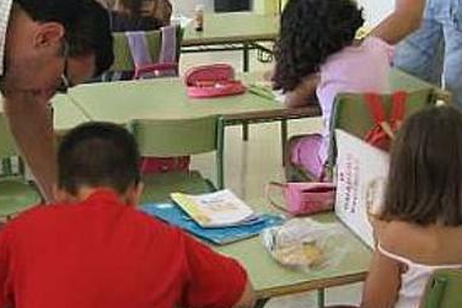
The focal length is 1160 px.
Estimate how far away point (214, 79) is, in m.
4.236
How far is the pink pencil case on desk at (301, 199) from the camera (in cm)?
295.7
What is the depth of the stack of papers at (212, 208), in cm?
289.1
